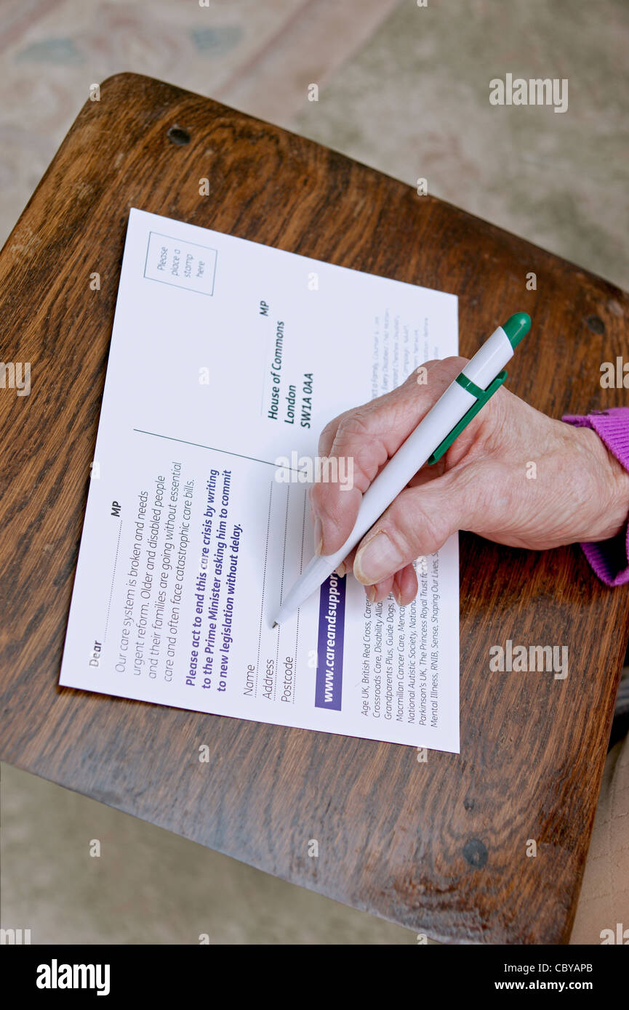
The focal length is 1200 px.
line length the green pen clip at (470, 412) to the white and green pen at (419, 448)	2 cm
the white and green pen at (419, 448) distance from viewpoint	40 cm
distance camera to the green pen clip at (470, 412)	40 cm
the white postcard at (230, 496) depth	42 cm
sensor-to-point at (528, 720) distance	42 cm
